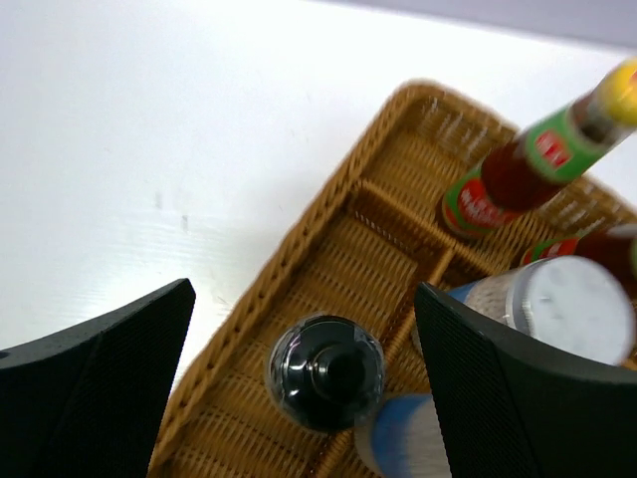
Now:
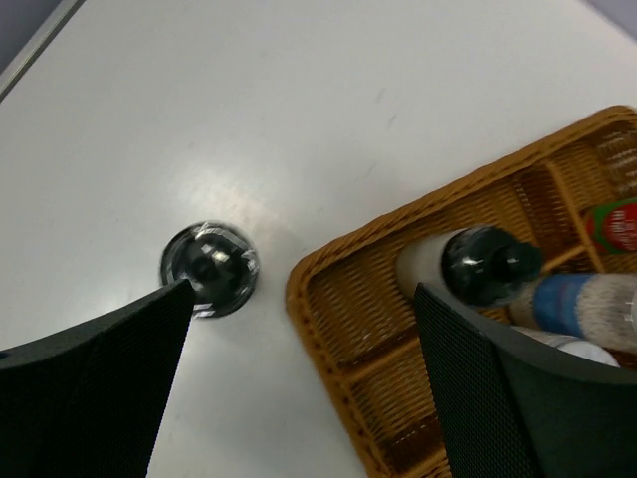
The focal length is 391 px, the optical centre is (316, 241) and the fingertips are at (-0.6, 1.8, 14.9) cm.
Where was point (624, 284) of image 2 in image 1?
[499, 287]
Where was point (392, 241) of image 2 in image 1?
[249, 356]
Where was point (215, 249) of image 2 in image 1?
out of view
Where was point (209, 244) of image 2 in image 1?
out of view
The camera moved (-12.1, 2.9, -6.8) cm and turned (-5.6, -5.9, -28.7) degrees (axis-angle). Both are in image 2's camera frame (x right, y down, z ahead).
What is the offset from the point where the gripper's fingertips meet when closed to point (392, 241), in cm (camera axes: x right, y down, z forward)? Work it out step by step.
In image 1: (249, 356)
Lens distortion: small
Corrected for the turn = (249, 356) rotated by (5.6, 5.9, 28.7) degrees = (253, 281)
Parallax in x = 253 - 392 = -139 px
Pixels from centre = 253 - 316 = -63 px
Depth = (focal length * move right - pixels from centre * move ahead) / parallax = (391 * (-12.1) - (-63) * (-6.8)) / (-139) = (-4731.1 - 428.4) / (-139) = -5159.5 / (-139) = 37.1 cm
Right of the camera = (x - centre x) * depth / focal length = (392 - 316) * 37.1 / 391 = 7.2 cm
Down from the camera = (y - centre y) * depth / focal length = (241 - 241) * 37.1 / 391 = 0.0 cm
Offset = (right, down, depth) - fingertips = (7.2, 0.0, 37.1) - (-0.6, 1.8, 14.9) = (7.8, -1.8, 22.2) cm
Would the fingertips close on that exact spot? no
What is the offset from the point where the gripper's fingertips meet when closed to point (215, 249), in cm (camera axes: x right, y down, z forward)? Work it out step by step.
In image 1: out of view, so can't triangulate
Estimated depth ≈ 24.0 cm
Right of the camera = (x - centre x) * depth / focal length = (215 - 316) * 24.0 / 391 = -6.2 cm
Down from the camera = (y - centre y) * depth / focal length = (249 - 241) * 24.0 / 391 = 0.5 cm
Offset = (right, down, depth) - fingertips = (-6.2, 0.5, 24.0) - (-0.6, 1.8, 14.9) = (-5.6, -1.3, 9.1) cm
Would the fingertips close on that exact spot? no
